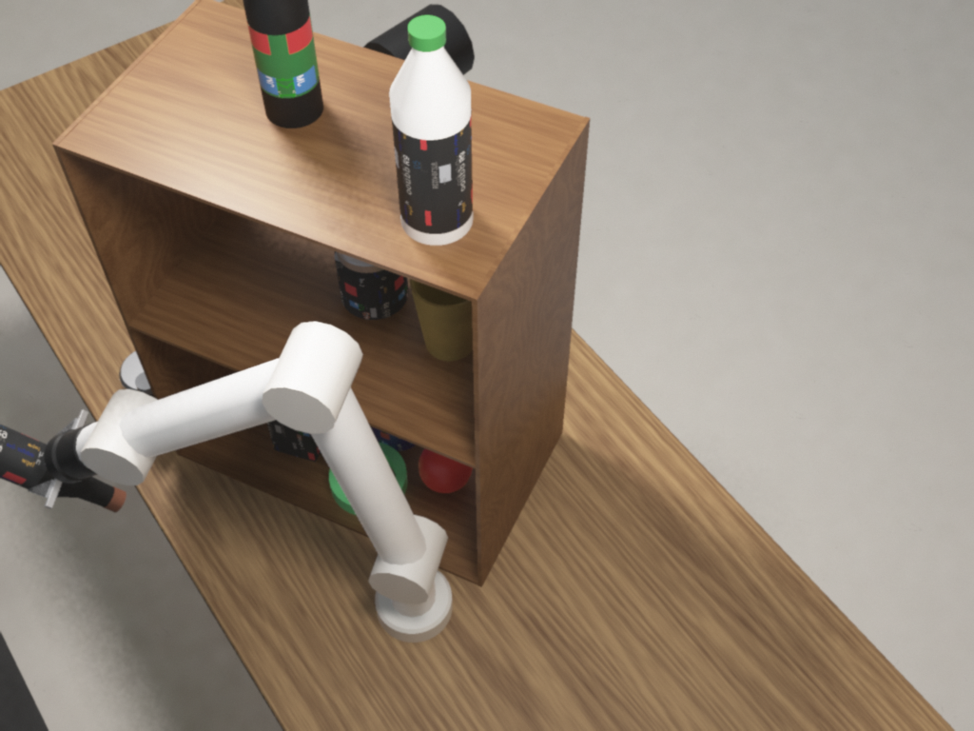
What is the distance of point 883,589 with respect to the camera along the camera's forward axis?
7.981ft

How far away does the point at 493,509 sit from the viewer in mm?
1427

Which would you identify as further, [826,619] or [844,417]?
[844,417]

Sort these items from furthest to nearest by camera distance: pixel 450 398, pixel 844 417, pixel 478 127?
pixel 844 417 > pixel 450 398 > pixel 478 127

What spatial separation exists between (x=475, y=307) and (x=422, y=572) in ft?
1.38

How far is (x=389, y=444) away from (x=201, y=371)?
27.7cm

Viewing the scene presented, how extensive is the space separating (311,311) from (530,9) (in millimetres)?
2403

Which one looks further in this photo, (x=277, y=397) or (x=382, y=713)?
(x=382, y=713)

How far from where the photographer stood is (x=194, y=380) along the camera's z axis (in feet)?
5.28

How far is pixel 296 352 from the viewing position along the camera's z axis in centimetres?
111.6

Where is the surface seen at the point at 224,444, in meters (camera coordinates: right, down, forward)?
(-0.369, 0.111, 1.653)

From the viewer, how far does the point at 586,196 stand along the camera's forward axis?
3104mm

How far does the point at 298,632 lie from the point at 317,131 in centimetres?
65.2

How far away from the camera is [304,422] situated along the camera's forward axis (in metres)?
1.13

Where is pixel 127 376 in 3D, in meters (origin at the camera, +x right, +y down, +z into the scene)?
(-0.515, 0.016, 1.687)

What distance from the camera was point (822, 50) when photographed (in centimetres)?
345.3

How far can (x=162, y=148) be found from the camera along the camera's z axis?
3.856ft

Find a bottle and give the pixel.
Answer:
(432,138)
